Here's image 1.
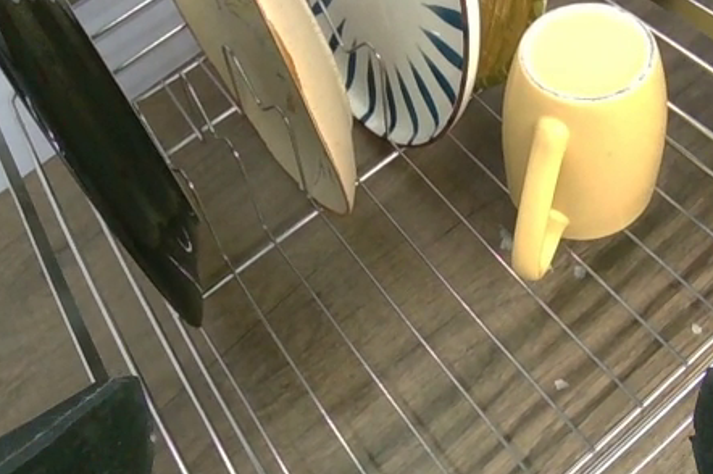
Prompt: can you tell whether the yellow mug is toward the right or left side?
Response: right

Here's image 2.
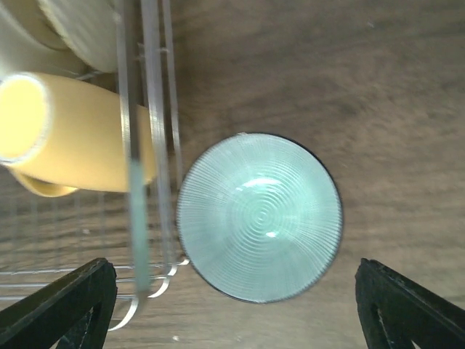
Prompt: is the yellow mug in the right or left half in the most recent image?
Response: left

